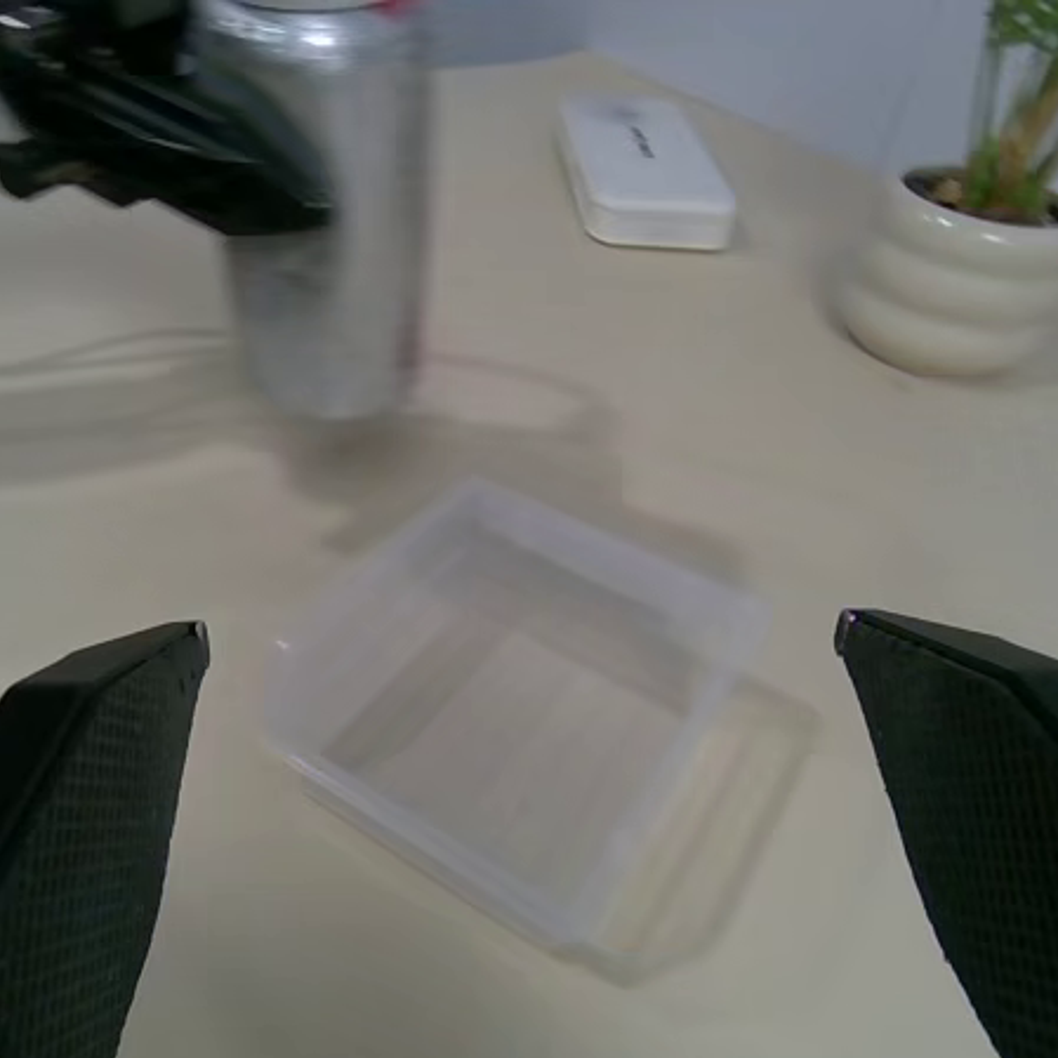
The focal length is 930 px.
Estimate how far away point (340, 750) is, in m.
0.274
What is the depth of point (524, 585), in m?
0.331
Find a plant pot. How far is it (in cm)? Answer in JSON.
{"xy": [950, 293], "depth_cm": 45.3}
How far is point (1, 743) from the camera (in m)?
0.069
